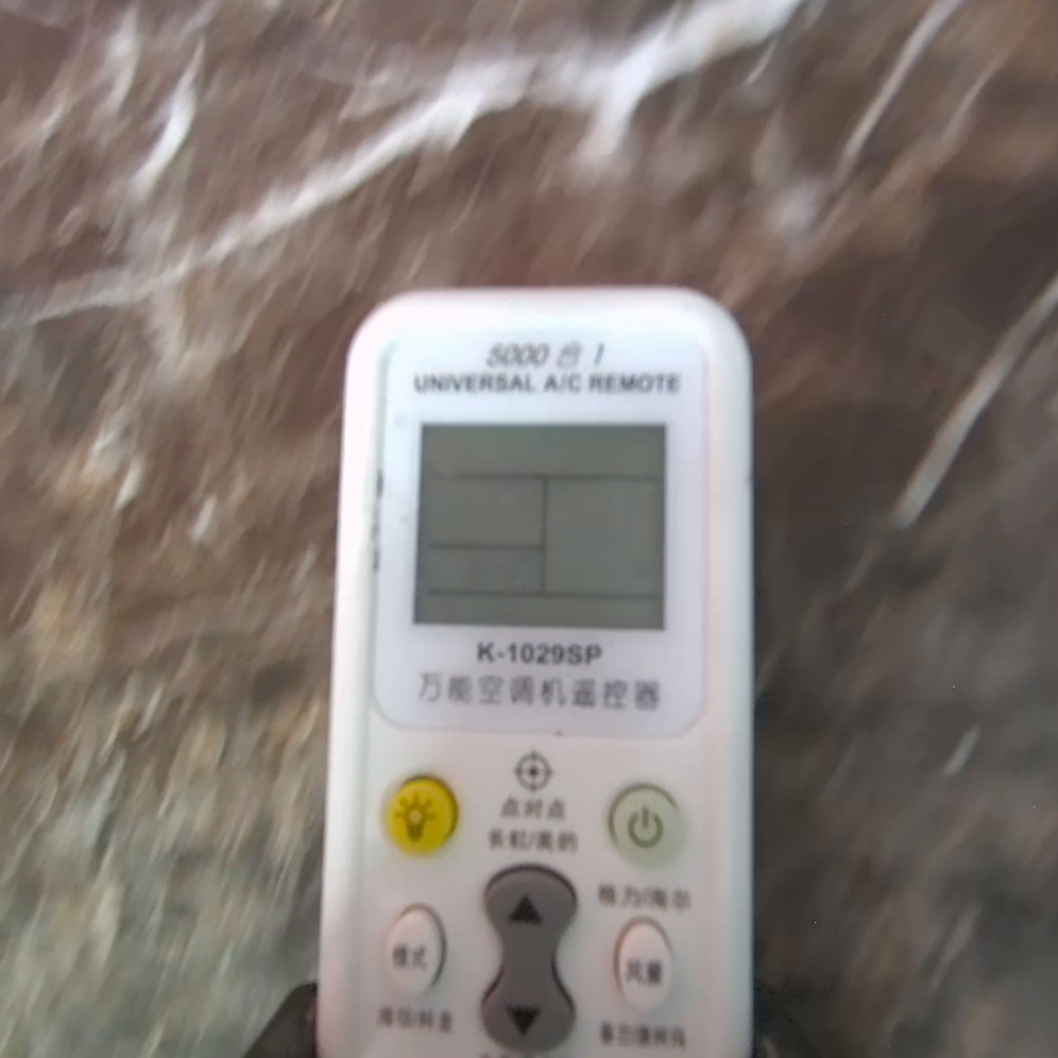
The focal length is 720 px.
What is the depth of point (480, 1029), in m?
0.08
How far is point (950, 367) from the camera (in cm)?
9.6
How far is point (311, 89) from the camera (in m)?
0.14
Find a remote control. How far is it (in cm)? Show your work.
Location: (532, 988)
Edge pixels: (329, 755), (750, 759)
Apparent size = sqrt((750 - 329)**2 + (759 - 755)**2) = 421 px
Physical size ~ 4.7 cm
Depth = focal length * physical size / apparent size = 720 * 4.7 / 421 = 8.0 cm
